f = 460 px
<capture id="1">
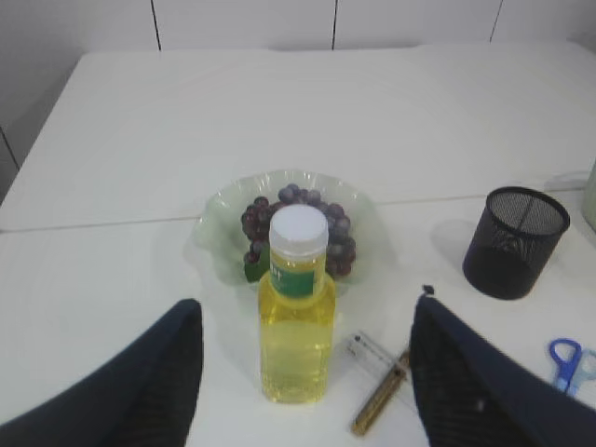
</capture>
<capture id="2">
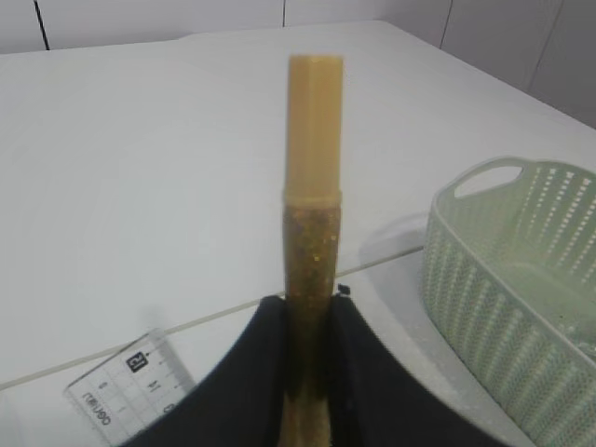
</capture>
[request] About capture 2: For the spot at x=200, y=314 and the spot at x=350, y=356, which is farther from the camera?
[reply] The spot at x=200, y=314.
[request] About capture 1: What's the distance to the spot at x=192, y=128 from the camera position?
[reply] About 783 millimeters.
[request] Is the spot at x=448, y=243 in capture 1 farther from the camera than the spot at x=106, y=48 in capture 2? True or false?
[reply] False.
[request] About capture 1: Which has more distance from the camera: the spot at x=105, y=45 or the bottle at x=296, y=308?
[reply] The spot at x=105, y=45.
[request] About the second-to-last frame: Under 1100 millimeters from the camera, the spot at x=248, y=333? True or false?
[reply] True.
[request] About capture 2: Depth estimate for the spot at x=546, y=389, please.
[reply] About 237 millimeters.
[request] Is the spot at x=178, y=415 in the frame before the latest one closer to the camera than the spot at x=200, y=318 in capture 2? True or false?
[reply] True.
